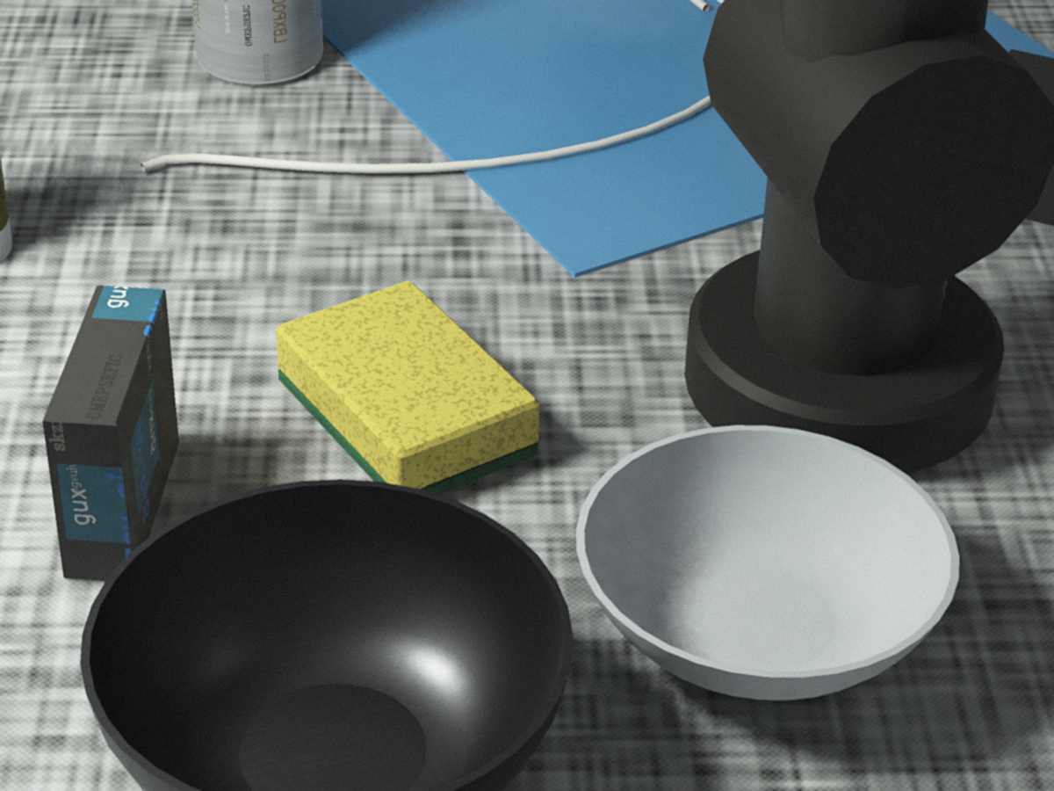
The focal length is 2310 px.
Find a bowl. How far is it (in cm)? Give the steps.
Location: (766, 560)
Endpoints: (578, 556), (958, 568)
Size in pixels = sqrt((958 - 578)**2 + (568 - 556)**2) = 380 px
Real size ~ 13.8 cm
Depth = focal length * real size / size in pixels = 2310 * 13.8 / 380 = 83.9 cm
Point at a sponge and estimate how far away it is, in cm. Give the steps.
Location: (407, 390)
Endpoints: (344, 449), (467, 334)
Size in pixels = sqrt((467 - 344)**2 + (449 - 334)**2) = 168 px
Real size ~ 7.2 cm
Depth = focal length * real size / size in pixels = 2310 * 7.2 / 168 = 99.0 cm
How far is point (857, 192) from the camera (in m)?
0.864
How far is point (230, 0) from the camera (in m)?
1.158
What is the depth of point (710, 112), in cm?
117.5
